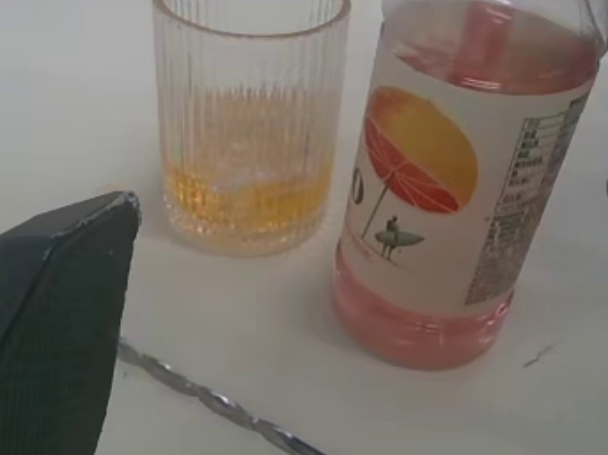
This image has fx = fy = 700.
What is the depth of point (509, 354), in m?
0.237
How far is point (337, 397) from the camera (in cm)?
22.0
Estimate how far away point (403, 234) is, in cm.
20.6
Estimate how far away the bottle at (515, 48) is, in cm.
17.8
